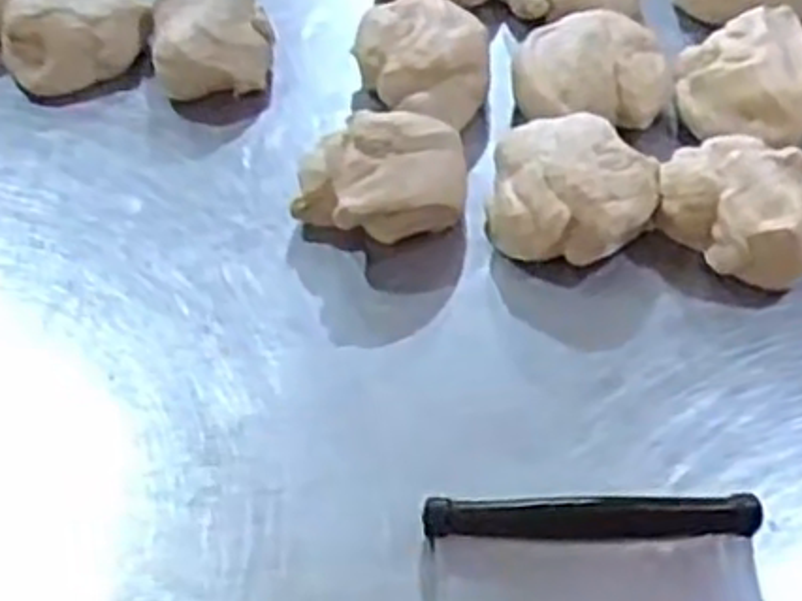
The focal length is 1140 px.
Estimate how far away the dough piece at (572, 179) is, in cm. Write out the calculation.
Edge pixels: (487, 203), (658, 203)
Physical span ~ 10.5 cm
Span in the image = 658 - 487 = 171 px
Depth = focal length * physical span / span in the image = 1140 * 10.5 / 171 = 70.0 cm
